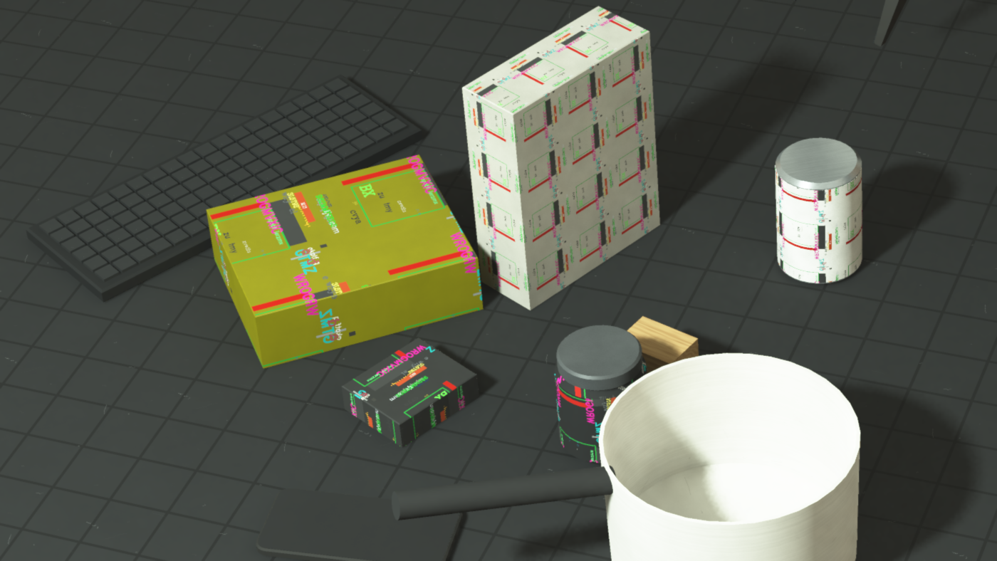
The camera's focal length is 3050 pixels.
### How far away from the viewer does the can seen at (819,211) sit (m)?
About 2.61 meters

### What's farther from the viewpoint: the spot at pixel (310,164) or the spot at pixel (766,534)?
The spot at pixel (310,164)

### How far away from the viewer does the spot at pixel (111,127) sit (m)?
About 2.94 meters

### depth from camera for the spot at pixel (13,381)
Give it in m.
About 2.64 meters

### How far is the box seen at (410,392) from where the picture was taken (m)?
About 2.55 meters

### Could you check if the jar seen at (592,383) is closer to the camera than 6 meters? True or false?
True

### From the camera's point of view, which is nearer: the spot at pixel (793,236) or the spot at pixel (175,46)?
The spot at pixel (793,236)

### Could you estimate how far the spot at pixel (346,106) is from the camera (m)?
About 2.91 meters

